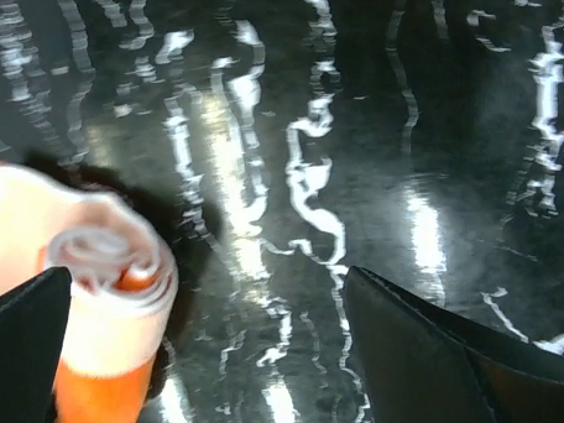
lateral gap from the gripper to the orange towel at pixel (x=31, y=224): 12.3 centimeters to the left
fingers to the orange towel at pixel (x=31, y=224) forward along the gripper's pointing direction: 13.3 centimeters
